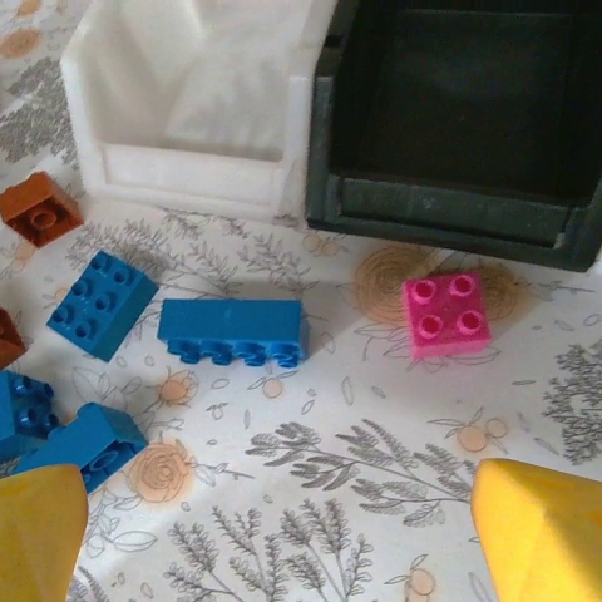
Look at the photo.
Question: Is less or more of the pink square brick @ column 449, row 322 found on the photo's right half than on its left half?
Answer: more

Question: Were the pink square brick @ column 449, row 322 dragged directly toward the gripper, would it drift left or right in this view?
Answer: left

